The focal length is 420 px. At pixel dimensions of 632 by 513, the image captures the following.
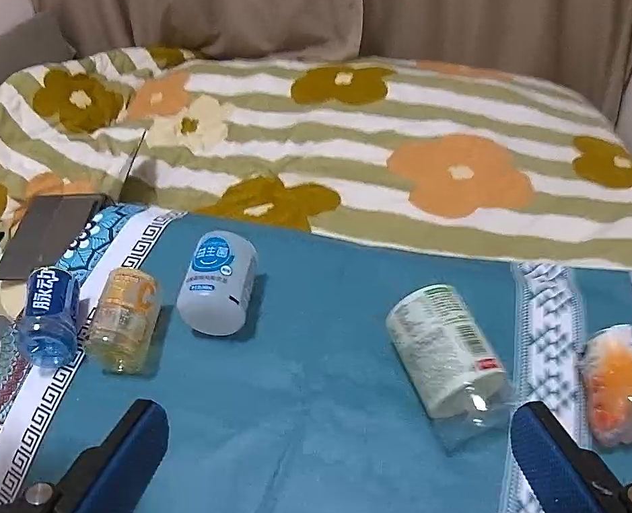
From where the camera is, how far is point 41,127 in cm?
98.0

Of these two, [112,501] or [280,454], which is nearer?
[112,501]

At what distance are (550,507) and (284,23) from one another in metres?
1.455

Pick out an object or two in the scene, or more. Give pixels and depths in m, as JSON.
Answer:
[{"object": "small orange-printed cup", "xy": [621, 386], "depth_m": 0.232}, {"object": "teal cloth", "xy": [308, 436], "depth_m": 0.291}, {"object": "floral striped quilt", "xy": [402, 154], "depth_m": 0.833}]

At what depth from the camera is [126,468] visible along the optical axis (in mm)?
81

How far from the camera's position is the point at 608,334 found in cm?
26.0

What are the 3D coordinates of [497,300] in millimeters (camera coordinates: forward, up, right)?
(358, -39, 169)

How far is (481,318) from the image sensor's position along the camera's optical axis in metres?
0.347

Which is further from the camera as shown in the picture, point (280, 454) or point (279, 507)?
point (280, 454)

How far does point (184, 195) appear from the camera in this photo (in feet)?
2.715

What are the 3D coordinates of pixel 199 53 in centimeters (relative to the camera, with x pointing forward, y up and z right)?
(145.6, 80.9, -46.4)

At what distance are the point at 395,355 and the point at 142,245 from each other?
12.24 inches

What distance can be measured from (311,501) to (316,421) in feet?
0.209

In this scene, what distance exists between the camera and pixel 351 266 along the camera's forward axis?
403 millimetres

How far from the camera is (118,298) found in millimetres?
328

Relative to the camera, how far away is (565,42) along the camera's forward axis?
1072 mm

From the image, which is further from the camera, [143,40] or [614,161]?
[143,40]

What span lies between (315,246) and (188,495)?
26.7 centimetres
